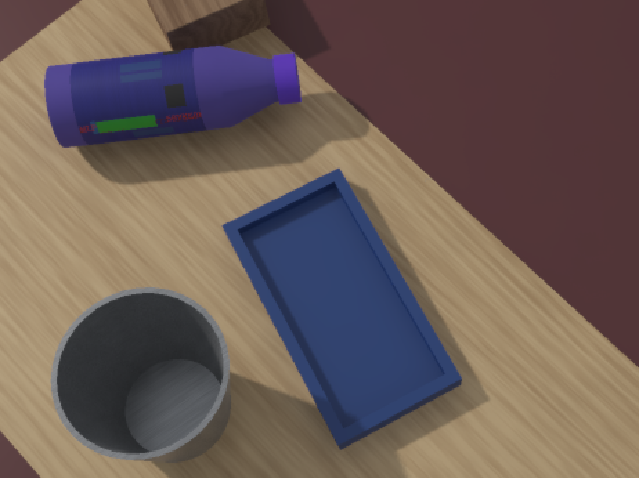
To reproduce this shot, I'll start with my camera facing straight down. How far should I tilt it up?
23 degrees
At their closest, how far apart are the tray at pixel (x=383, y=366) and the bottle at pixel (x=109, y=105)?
4.9 centimeters
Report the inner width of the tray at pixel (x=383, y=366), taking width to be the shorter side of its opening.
6.5 centimeters
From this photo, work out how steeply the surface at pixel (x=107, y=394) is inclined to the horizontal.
80 degrees
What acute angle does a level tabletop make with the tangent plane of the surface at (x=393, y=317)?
0 degrees
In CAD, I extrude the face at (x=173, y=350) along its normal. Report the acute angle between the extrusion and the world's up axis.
80 degrees
